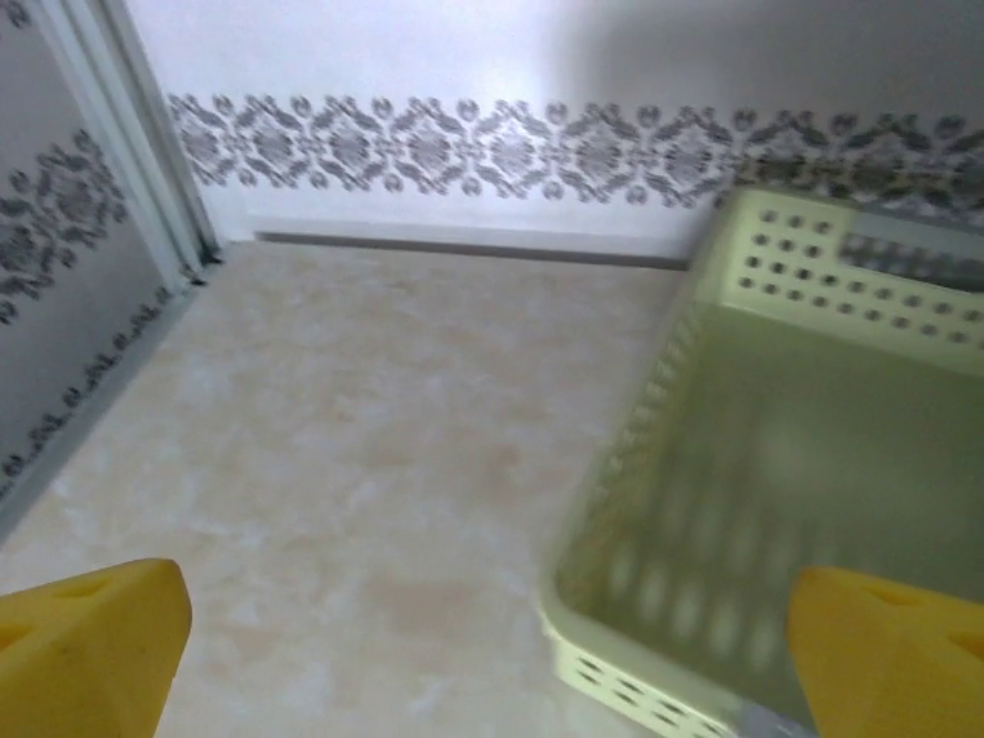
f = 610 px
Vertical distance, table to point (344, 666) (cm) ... 0.0
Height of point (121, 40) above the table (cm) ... 14.5
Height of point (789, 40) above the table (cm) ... 14.4
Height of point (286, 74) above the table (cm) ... 12.0
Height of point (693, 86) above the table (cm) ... 11.7
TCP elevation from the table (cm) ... 17.3
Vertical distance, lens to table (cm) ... 26.3
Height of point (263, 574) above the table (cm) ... 0.0
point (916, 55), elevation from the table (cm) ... 13.6
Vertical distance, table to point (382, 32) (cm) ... 14.6
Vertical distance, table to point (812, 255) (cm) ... 5.2
